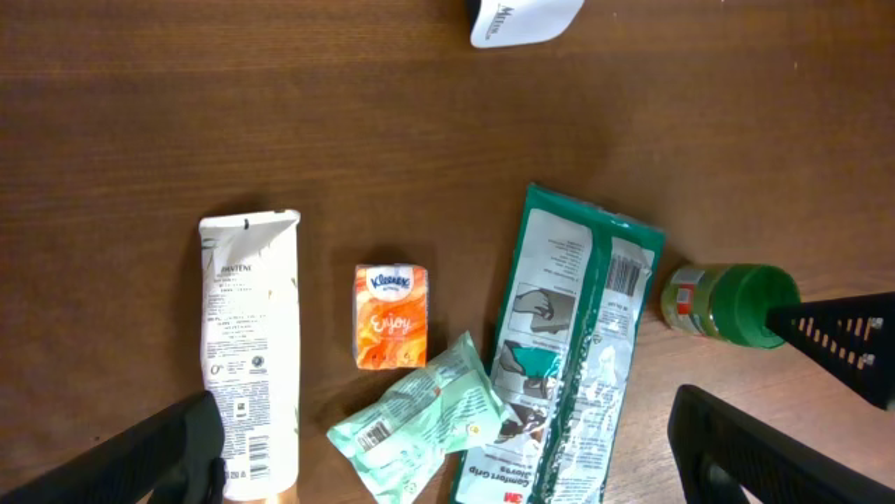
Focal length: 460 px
Question: What's the grasp width for the small orange carton near <389, 286>? Roughly is fine. Tell me briefly.
Answer: 5 centimeters

Question: What's the distance between the small orange carton near <389, 286> and the soft light green packet near <437, 415>? Roughly is fine. Tell me briefly.
Answer: About 10 centimeters apart.

Question: How far away does the small orange carton near <389, 286> sit from the point where this was shot? Roughly is fine. Tell me briefly.
Answer: Approximately 33 centimeters.

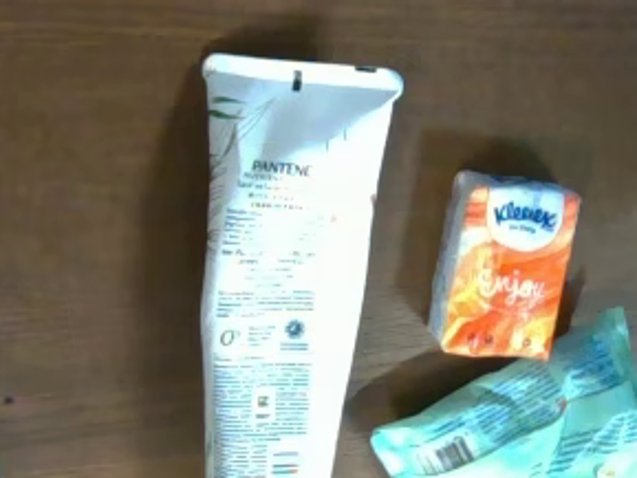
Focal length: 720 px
Question: What's the distance between the soft light green packet near <543, 430> and the white tube near <298, 115>? Roughly is fine. Tell me briefly.
Answer: About 17 centimeters apart.

Question: How far away does the white tube near <298, 115> sit from the point where this was shot? Roughly is fine. Tell me briefly.
Answer: Approximately 26 centimeters.

